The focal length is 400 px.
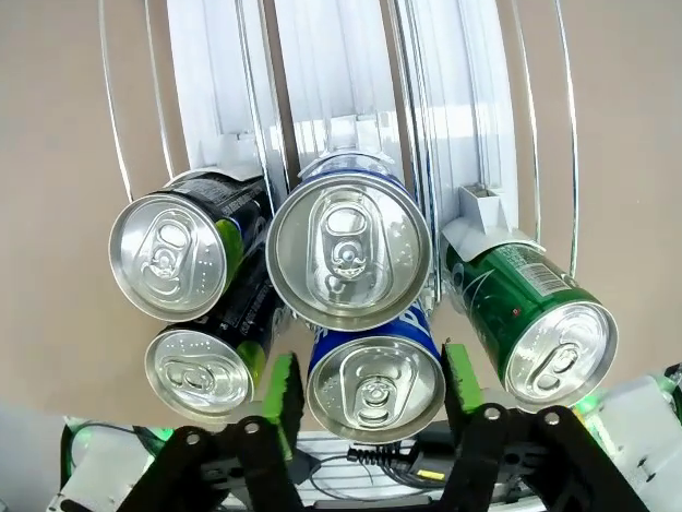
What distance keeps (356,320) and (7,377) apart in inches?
18.81

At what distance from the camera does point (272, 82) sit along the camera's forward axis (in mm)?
228

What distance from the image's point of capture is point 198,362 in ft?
0.519

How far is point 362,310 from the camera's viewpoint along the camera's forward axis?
12.7 centimetres

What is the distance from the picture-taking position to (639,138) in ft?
0.757

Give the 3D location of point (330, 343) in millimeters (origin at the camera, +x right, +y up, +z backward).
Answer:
(-4, -30, -135)

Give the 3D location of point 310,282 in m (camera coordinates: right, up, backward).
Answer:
(-0.010, -0.008, -0.124)

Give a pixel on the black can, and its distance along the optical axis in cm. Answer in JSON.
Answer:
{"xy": [199, 371], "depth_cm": 15.9}

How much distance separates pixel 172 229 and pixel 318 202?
0.060m

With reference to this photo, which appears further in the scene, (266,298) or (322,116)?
(322,116)

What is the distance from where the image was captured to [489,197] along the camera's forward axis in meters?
0.214

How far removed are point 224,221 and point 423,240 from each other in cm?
7.7

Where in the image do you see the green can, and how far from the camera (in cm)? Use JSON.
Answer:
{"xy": [538, 321], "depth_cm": 12.6}

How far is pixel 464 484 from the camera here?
0.249ft

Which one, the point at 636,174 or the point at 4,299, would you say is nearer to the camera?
the point at 636,174

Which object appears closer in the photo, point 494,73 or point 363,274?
point 363,274

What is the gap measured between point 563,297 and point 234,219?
0.133 m

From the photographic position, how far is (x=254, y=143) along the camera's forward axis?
239 millimetres

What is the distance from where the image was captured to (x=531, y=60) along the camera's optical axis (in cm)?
22.0
